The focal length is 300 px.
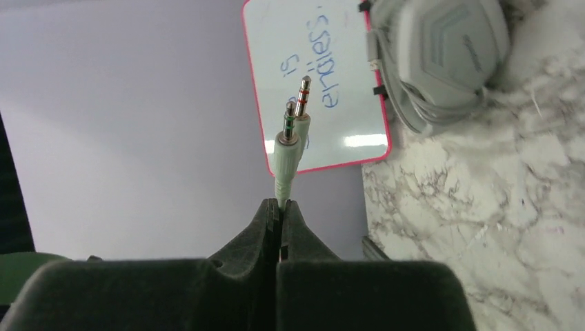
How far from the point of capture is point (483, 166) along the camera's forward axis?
0.33 metres

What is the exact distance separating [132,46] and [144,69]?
0.07m

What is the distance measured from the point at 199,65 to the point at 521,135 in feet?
2.45

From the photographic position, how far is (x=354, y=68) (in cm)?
55.0

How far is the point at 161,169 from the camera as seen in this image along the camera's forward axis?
2.710 ft

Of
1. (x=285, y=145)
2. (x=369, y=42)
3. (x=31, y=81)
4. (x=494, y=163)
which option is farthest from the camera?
(x=31, y=81)

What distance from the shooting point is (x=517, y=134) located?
27.5cm

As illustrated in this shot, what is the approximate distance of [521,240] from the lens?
0.29 metres

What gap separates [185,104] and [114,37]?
0.825ft

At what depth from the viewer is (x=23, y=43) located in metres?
0.77

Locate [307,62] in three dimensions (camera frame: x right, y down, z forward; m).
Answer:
(0.027, -0.215, 0.612)

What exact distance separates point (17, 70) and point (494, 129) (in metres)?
1.06

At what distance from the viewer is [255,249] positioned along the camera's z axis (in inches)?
3.31

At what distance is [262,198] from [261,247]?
772mm

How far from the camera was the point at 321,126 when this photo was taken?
0.60 meters

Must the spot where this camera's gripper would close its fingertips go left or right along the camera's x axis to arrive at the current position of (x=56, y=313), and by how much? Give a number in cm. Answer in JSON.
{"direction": "left", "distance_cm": 1.9}

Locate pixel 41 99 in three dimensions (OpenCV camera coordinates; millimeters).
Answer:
(-672, -180, 785)

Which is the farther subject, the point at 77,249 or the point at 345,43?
the point at 77,249

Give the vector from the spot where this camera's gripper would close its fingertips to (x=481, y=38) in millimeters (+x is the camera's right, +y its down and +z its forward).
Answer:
(162, -126, 98)

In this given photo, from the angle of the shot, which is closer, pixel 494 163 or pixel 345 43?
pixel 494 163

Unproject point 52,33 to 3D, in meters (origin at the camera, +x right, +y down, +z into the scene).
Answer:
(-0.629, -0.349, 0.770)

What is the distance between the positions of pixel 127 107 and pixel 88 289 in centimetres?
90.0

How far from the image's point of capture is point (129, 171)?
82.1 cm

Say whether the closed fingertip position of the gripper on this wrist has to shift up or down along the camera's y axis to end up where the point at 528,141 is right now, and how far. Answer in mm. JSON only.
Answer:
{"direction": "up", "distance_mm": 42}

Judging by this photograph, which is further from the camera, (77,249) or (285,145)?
(77,249)

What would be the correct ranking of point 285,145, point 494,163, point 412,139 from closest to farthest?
1. point 285,145
2. point 494,163
3. point 412,139

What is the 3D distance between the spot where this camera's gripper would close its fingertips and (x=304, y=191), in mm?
707
